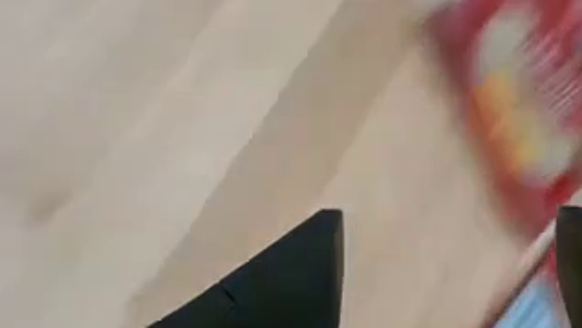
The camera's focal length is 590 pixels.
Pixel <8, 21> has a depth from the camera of 236 mm.
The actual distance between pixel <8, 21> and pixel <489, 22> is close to 244 mm.
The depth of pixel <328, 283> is 88 mm.
